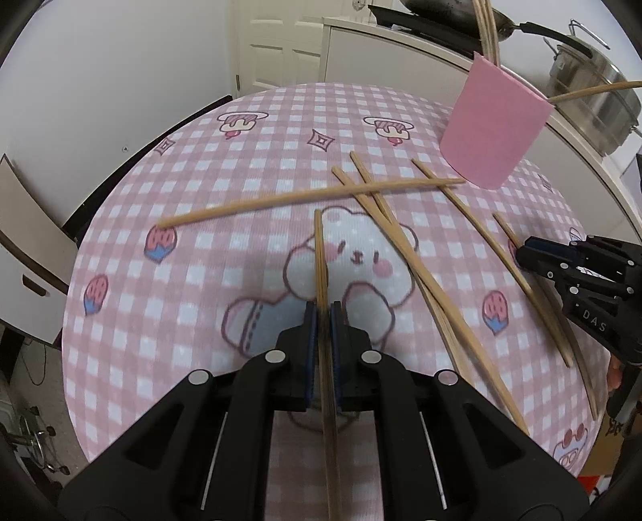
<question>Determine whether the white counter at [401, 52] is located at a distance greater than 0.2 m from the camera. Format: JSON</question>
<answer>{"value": true}</answer>
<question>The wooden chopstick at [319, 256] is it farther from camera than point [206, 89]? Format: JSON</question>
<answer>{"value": false}</answer>
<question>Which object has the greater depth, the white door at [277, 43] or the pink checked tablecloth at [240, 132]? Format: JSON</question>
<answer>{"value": "white door"}</answer>
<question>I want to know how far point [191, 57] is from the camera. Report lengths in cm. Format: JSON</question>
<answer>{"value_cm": 94.4}</answer>
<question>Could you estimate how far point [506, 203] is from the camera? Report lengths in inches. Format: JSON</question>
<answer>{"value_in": 7.4}</answer>
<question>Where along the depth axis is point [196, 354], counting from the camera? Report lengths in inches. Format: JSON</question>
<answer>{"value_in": 4.3}</answer>
